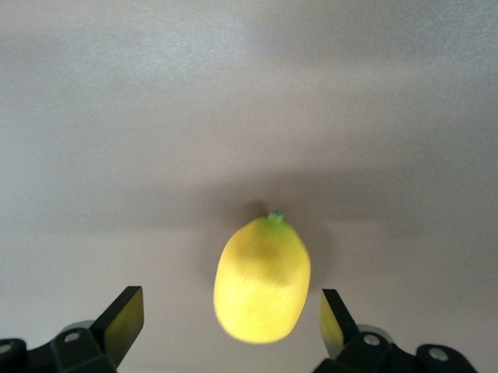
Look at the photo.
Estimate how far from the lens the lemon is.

It's about 179mm away.

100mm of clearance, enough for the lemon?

Yes.

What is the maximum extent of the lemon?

87mm or so.

